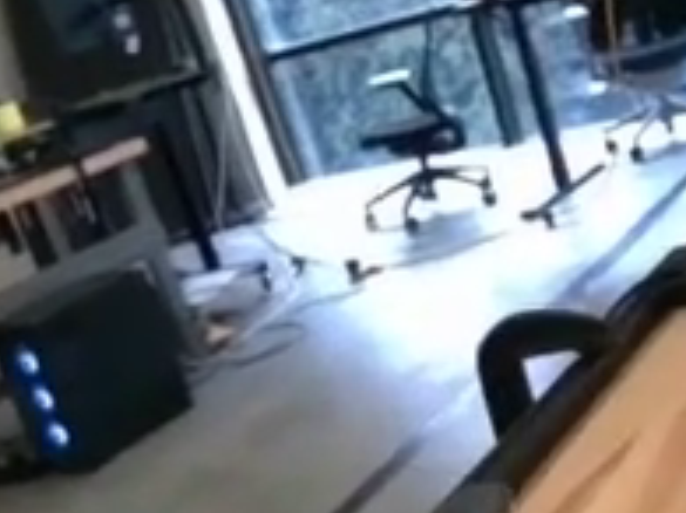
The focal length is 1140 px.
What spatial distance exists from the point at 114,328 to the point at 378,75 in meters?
2.492

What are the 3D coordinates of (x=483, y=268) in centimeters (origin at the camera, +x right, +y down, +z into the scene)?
(61.3, 5.5, 485.8)

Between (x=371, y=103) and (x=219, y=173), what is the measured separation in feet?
2.911

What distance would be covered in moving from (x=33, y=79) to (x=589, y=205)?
244.5 centimetres

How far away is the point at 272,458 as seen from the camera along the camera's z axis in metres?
3.537

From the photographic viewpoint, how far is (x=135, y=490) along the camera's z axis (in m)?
3.698

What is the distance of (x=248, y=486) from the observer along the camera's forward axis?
340.9cm

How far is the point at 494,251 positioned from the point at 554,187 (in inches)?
29.89

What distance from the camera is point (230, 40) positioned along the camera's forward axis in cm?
622.0

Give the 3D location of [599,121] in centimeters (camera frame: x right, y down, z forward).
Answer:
(125.2, -65.5, 545.4)

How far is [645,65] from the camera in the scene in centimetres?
526.3

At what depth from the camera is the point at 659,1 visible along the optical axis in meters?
5.087

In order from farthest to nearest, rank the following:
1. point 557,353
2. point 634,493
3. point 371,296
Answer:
point 371,296 → point 557,353 → point 634,493

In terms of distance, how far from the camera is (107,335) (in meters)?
4.043

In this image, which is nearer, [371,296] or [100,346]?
[100,346]

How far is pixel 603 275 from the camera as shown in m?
4.184

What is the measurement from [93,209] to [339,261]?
1.546 metres

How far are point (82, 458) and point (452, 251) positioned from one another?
202.6cm

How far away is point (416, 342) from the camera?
4.212 meters

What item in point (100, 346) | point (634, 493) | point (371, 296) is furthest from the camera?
point (371, 296)

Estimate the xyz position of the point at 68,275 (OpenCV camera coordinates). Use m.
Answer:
(-0.944, 0.075, 4.179)

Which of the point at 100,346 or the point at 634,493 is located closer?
the point at 634,493
